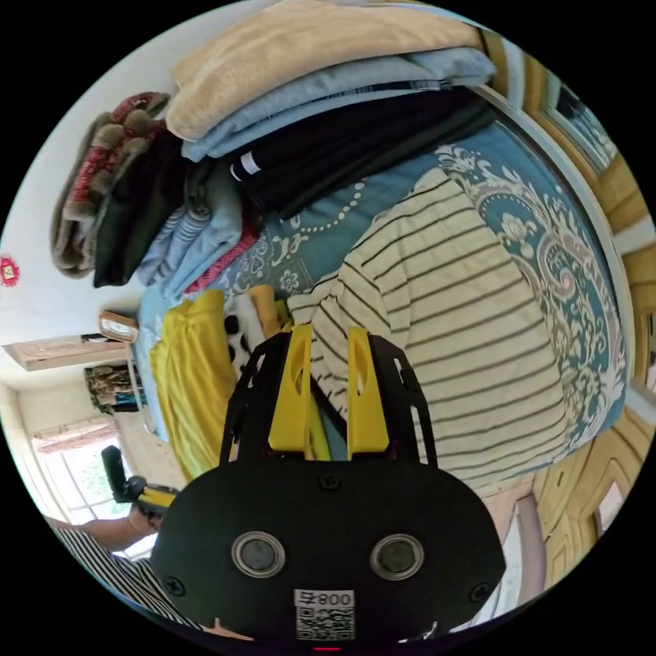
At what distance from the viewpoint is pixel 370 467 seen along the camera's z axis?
0.05 metres

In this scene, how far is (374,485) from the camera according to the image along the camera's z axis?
0.04 m

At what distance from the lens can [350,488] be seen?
0.138 feet
